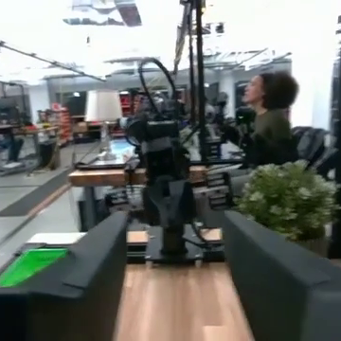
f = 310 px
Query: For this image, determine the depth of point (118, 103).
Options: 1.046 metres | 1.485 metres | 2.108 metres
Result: 2.108 metres
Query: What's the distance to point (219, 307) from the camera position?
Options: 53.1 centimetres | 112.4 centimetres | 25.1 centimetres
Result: 53.1 centimetres
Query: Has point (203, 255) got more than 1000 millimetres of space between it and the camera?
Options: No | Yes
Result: No
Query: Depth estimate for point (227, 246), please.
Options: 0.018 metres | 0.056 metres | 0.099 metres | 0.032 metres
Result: 0.099 metres
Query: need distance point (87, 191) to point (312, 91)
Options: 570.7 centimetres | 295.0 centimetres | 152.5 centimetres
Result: 295.0 centimetres
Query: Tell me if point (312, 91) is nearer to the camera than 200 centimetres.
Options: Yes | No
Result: No
